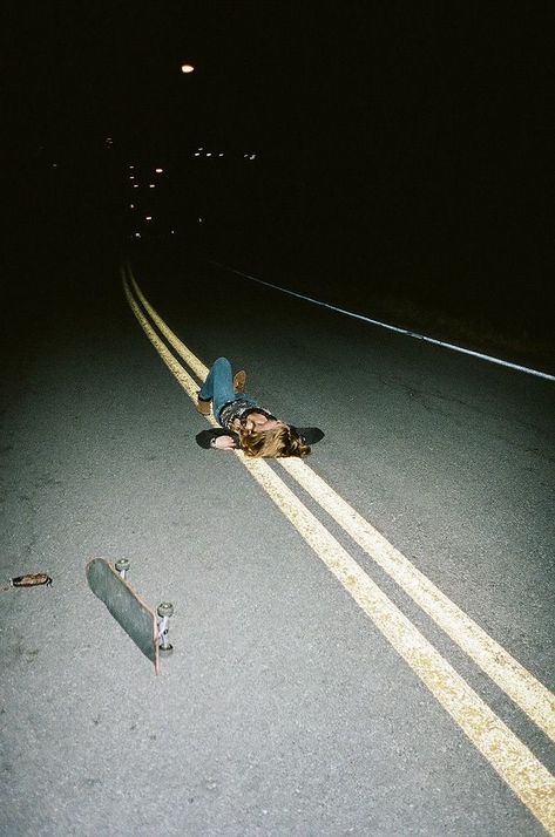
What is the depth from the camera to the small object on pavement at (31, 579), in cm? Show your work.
Edges: (9, 582), (52, 578)
Real size across the view ~ 23.7 cm
Apparent size = sqrt((52 - 9)**2 + (582 - 578)**2) = 43 px
Focal length ~ 540 px
Depth = focal length * real size / apparent size = 540 * 23.7 / 43 = 297.6 cm
